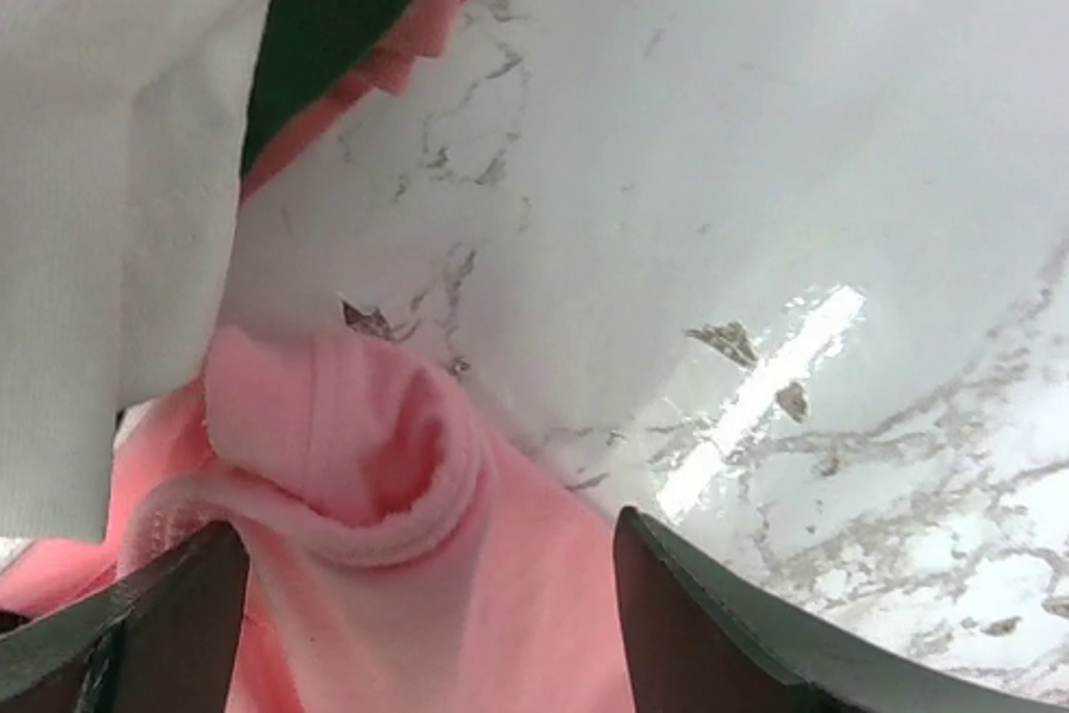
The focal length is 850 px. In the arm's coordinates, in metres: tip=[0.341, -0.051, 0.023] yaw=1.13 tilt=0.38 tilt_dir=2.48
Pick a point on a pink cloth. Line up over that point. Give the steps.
Pink cloth: at (387, 68)
Going straight down, the gripper lands at: (426, 538)
Error right in the image ≈ -0.004 m
Error up in the image ≈ 0.077 m
Image right, in the arm's axes = (cos(yaw), sin(yaw)) = (cos(1.13), sin(1.13)) = (0.427, 0.904)
Image up, in the arm's axes = (-sin(yaw), cos(yaw)) = (-0.904, 0.427)
Move = error right × image right + error up × image up = -0.004 × (0.427, 0.904) + 0.077 × (-0.904, 0.427) = (-0.071, 0.029) m
Target = tip + move = (0.341, -0.051) + (-0.071, 0.029) = (0.270, -0.022) m
Length of the move = √((-0.071)² + 0.029²) = 0.077 m
Lined up already (within 0.02 m)? 0.077 ≥ 0.02, so no
